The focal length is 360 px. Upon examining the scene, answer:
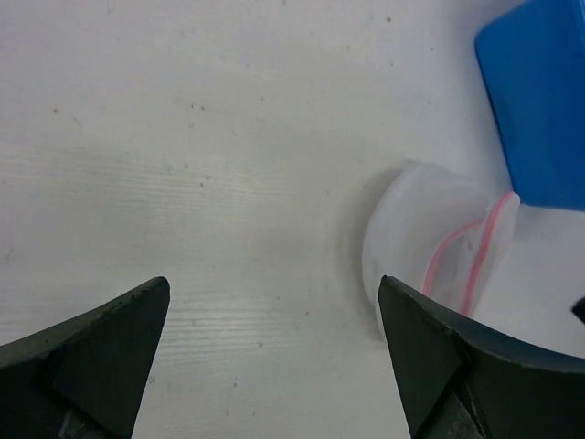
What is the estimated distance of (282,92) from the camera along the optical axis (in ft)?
1.006

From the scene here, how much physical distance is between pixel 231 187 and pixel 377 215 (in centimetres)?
15.8

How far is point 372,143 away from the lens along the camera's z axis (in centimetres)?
36.0

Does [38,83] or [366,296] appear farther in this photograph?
[366,296]

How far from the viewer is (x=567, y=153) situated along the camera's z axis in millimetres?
407

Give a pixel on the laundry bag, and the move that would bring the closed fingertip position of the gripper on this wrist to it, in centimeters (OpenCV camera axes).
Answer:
(428, 229), offset (15.5, -1.7, 25.5)

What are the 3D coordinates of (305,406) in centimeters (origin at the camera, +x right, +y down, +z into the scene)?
(0.7, 16.5, 31.7)

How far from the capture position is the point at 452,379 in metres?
0.084

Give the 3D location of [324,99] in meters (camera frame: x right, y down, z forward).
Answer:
(0.024, -0.114, 0.329)

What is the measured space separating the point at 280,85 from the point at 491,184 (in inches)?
12.78

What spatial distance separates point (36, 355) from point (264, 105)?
0.849ft

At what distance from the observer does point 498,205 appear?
0.319 m

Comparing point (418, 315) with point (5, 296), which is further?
point (5, 296)

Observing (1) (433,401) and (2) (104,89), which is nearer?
(1) (433,401)

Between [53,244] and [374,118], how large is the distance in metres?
0.295

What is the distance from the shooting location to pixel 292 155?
0.311m

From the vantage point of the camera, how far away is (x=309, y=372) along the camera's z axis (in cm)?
32.0

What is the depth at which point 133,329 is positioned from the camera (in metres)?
0.112
